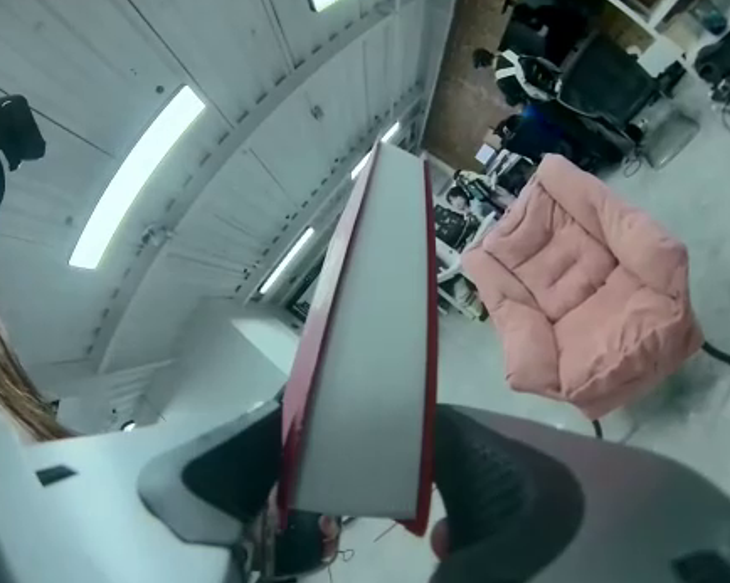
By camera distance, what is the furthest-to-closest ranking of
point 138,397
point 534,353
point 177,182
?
point 138,397, point 177,182, point 534,353

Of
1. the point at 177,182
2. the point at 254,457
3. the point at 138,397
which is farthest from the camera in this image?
the point at 138,397

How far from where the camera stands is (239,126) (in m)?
1.712

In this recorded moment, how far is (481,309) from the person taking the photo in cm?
280.5

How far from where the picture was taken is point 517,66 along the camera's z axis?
1.477 metres

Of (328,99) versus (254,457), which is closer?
(254,457)

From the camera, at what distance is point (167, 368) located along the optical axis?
2.785 m

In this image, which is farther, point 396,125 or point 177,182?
point 396,125

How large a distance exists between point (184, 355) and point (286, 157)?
9.109ft

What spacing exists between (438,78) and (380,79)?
120.7 centimetres

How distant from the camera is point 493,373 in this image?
1979 mm

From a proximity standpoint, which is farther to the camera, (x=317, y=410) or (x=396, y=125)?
(x=396, y=125)

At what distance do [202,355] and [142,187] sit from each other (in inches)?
93.53

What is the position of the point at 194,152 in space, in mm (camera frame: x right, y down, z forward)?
(-1308, -1059, 1551)

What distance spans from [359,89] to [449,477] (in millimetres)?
3699

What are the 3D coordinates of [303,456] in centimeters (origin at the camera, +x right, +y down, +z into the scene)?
(-1.9, 5.3, 7.3)

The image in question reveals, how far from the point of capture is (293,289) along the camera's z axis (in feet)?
15.920

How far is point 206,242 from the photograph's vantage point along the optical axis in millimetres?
2382

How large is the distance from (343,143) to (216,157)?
219.9 cm

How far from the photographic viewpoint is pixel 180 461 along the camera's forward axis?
0.046 meters

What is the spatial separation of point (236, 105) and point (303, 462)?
92.13 inches

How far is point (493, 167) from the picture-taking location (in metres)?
3.552

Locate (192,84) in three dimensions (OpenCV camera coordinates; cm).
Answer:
(-113.0, -134.7, 115.8)
